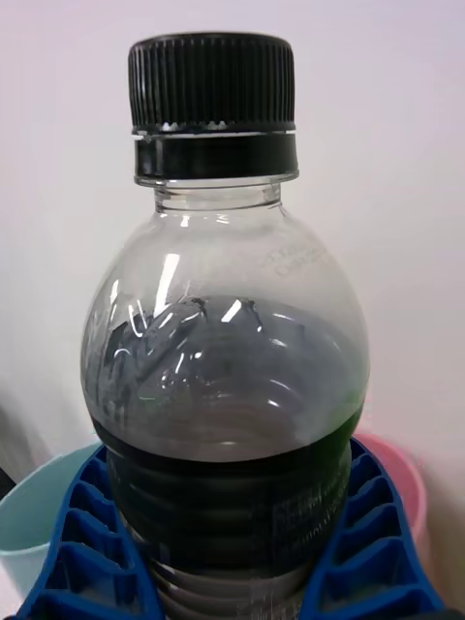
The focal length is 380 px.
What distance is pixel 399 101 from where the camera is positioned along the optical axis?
23.3 centimetres

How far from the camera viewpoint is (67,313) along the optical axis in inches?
27.13

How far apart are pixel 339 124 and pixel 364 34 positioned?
2.03 inches

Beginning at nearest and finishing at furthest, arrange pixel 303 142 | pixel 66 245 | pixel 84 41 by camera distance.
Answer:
pixel 303 142, pixel 84 41, pixel 66 245

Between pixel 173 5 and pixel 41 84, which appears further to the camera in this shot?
pixel 41 84

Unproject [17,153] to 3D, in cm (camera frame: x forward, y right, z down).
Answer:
(58.1, -32.5, -24.6)

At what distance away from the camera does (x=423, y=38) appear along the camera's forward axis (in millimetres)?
215

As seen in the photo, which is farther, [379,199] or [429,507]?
[429,507]

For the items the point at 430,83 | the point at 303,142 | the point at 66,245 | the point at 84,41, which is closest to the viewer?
the point at 430,83

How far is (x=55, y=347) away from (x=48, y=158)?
0.40 meters

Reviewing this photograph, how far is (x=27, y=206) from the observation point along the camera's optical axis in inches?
24.92

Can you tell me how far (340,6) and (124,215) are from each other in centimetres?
31.3

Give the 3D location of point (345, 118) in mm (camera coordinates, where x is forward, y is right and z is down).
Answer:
(257, 80, -132)

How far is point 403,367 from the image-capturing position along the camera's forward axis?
0.973 feet

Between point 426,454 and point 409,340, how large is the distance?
0.10m

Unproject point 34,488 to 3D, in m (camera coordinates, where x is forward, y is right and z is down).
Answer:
(0.423, -0.218, 0.198)

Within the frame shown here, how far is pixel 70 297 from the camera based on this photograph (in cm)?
65.7

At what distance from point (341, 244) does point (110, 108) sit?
298 millimetres

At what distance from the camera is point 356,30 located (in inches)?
9.24

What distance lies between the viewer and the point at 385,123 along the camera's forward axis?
0.24 m

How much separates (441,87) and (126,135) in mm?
310

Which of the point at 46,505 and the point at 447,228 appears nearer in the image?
the point at 447,228

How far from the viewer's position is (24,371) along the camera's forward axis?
99.5 cm
